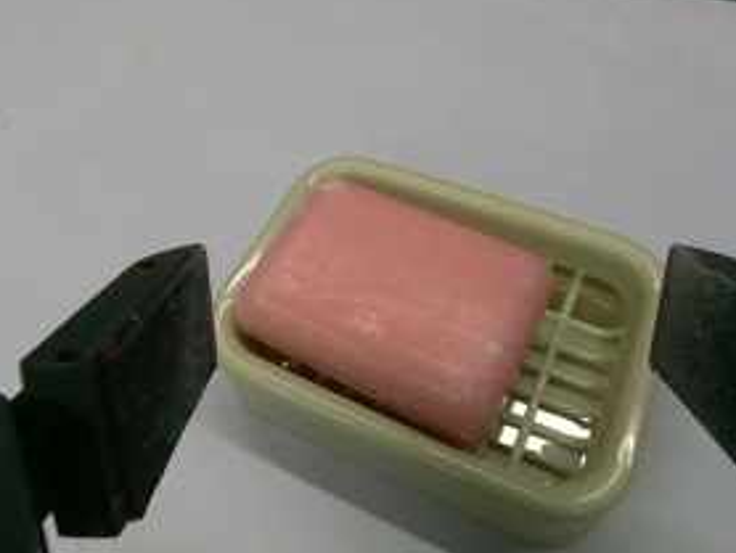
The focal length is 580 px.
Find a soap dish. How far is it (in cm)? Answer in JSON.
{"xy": [544, 477], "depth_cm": 14.2}
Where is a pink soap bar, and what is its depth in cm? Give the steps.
Pixel: (387, 295)
Edges: (275, 240), (519, 362)
Size in the image = sqrt((519 - 275)^2 + (362 - 240)^2) = 273 px
Real size ≈ 7.5 cm
Depth = focal length * real size / size in the image = 580 * 7.5 / 273 = 15.9 cm
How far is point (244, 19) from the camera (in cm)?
29.6
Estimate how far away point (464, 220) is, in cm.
18.6
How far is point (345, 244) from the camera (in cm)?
16.0
